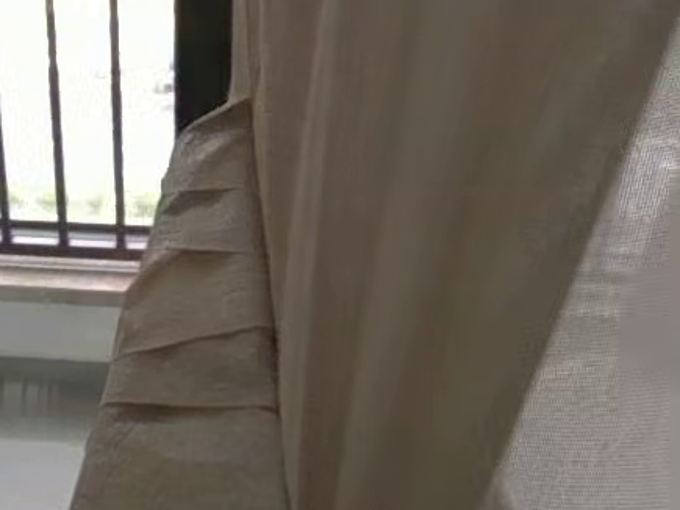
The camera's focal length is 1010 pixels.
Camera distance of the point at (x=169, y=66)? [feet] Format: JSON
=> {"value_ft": 5.7}
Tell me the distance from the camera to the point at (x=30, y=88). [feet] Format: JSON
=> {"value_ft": 5.7}
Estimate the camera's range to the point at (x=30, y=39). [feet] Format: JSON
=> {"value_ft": 5.5}
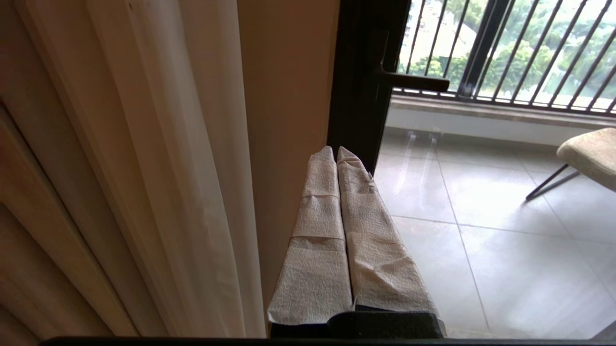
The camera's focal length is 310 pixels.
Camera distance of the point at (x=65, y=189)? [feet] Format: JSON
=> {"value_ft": 1.4}
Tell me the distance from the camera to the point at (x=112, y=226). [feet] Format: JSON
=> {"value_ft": 1.7}
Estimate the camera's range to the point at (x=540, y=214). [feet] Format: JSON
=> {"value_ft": 5.4}
